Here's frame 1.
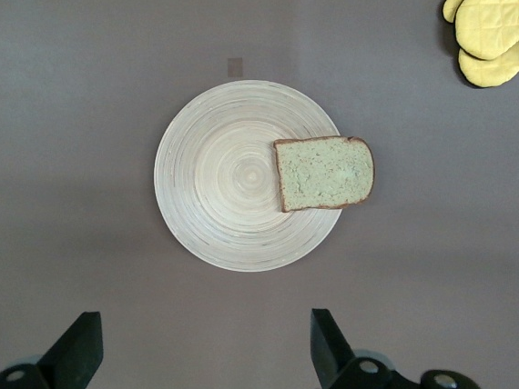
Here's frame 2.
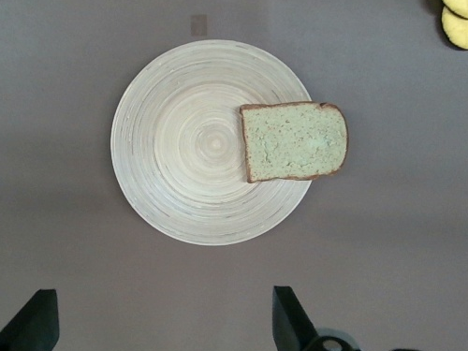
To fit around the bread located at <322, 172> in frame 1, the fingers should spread fourteen centimetres.
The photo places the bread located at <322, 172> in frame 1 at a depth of fifty-three centimetres.
